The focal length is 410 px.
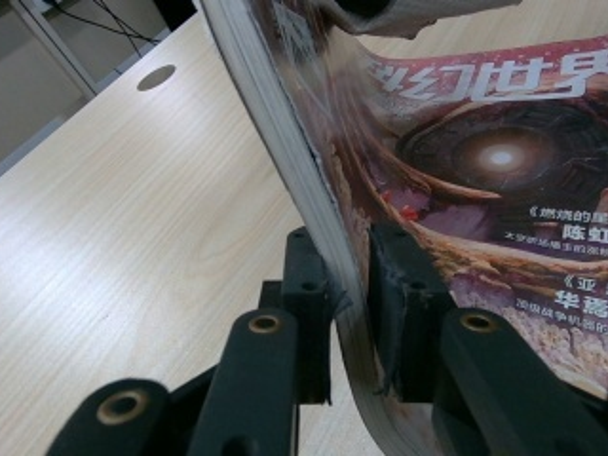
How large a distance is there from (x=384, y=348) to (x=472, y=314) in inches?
0.81

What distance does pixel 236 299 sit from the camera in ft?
0.70

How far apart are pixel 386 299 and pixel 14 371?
25.4 cm

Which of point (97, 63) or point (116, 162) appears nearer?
point (116, 162)

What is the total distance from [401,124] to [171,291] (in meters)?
0.17

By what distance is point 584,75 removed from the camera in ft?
0.75

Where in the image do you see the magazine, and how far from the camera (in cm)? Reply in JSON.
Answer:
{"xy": [519, 190], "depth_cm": 18.6}

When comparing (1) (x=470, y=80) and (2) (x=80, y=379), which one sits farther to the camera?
(1) (x=470, y=80)

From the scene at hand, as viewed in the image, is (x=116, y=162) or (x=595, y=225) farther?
(x=116, y=162)

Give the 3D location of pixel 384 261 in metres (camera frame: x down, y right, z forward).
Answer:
(0.007, 0.017, 0.088)

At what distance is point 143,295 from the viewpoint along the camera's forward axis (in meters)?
0.24

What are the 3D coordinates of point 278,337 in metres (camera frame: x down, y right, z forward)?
(0.018, -0.004, 0.067)

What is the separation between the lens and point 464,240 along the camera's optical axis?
0.18 meters

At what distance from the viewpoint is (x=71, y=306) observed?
26.1cm

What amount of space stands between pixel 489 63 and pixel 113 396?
0.28 metres

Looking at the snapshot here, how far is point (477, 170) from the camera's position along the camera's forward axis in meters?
0.20

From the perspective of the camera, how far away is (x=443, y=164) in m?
0.22

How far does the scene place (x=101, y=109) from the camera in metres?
0.47
